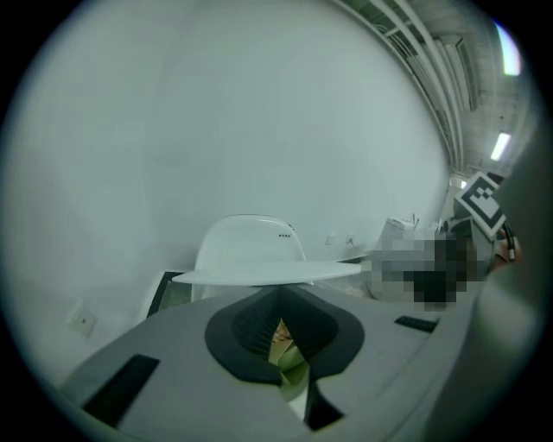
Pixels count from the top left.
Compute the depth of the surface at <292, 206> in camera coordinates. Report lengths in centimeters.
78.9 cm
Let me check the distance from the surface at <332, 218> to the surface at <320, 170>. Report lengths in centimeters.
36.6 cm
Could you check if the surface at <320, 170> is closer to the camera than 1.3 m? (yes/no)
Yes
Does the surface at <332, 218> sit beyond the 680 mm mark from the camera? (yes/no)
Yes
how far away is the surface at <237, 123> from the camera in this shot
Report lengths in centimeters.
54.1 cm
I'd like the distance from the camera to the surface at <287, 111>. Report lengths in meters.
0.583 m
